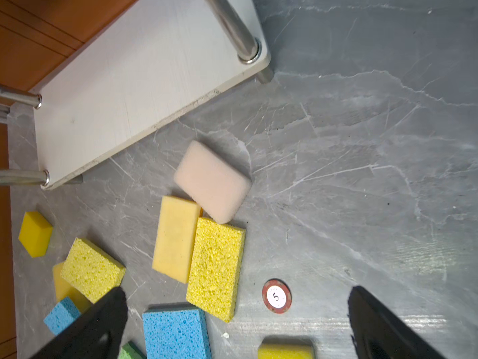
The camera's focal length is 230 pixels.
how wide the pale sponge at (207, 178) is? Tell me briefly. That'd be about 0.072m.
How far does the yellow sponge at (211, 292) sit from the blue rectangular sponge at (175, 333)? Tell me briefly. About 0.096m, straight-line.
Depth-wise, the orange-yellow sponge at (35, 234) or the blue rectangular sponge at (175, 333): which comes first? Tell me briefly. That's the blue rectangular sponge.
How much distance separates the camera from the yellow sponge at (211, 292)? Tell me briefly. Around 0.330m.
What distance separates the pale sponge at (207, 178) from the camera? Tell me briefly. 0.334m, roughly.
